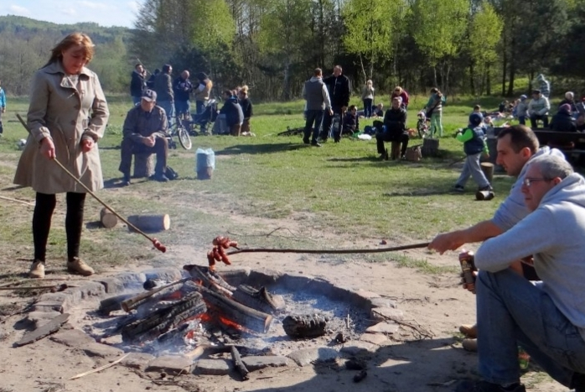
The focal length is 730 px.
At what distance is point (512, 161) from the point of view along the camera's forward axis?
3818 millimetres

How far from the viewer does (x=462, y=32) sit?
3644 centimetres

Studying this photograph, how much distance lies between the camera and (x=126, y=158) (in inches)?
429

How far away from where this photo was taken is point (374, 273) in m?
5.79

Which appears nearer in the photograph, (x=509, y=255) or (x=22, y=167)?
(x=509, y=255)

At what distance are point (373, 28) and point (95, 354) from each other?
803 inches

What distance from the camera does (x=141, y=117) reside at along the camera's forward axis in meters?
11.3

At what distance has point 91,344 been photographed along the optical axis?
4.21m

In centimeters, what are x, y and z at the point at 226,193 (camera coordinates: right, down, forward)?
(-88, -3, 995)

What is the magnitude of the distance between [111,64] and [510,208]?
136 feet

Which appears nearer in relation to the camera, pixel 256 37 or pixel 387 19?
pixel 256 37

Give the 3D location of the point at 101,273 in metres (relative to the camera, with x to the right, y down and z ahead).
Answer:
(-1.46, 0.59, 5.75)

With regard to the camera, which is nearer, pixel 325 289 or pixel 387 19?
pixel 325 289

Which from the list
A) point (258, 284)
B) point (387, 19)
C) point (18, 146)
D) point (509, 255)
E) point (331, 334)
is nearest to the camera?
point (509, 255)

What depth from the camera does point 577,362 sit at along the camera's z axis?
3100 mm

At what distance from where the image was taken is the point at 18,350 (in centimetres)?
417

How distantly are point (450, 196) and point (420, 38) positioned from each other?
22853mm

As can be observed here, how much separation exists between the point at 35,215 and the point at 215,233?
6.83ft

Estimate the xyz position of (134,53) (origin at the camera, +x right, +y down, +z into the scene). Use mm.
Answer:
(-8532, -7729, 40389)

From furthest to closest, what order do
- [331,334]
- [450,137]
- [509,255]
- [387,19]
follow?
[387,19]
[450,137]
[331,334]
[509,255]

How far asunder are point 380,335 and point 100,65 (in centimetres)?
4012

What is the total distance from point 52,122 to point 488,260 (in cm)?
347

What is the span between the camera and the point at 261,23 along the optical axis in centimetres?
1706
